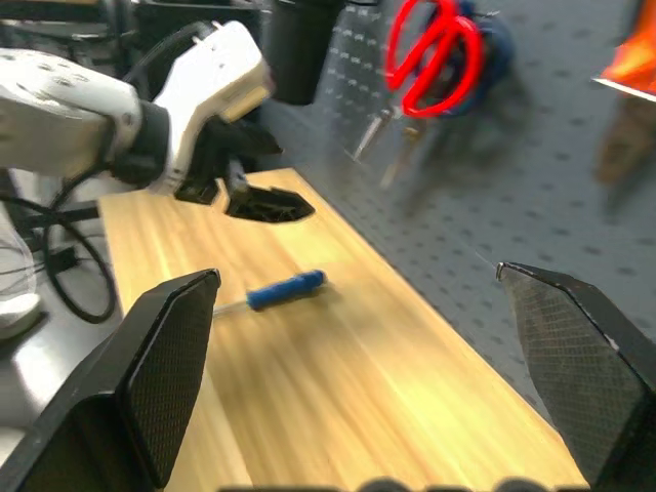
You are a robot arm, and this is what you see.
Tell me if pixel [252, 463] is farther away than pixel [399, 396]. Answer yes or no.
No

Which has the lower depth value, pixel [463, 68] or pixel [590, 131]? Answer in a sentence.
In the comparison between pixel [463, 68] and pixel [590, 131], the closer to the camera is pixel [590, 131].

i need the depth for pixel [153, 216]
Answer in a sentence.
The camera depth at pixel [153, 216] is 52.5 cm.

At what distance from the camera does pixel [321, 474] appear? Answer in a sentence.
The z-distance from the camera to pixel [321, 474] is 28.6 cm.

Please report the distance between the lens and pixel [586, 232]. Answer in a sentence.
Relative to the camera, pixel [586, 232] sits at a depth of 26.7 cm.

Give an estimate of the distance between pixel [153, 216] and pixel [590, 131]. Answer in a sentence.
The 3D distance between pixel [153, 216] and pixel [590, 131] comes to 47.7 cm.

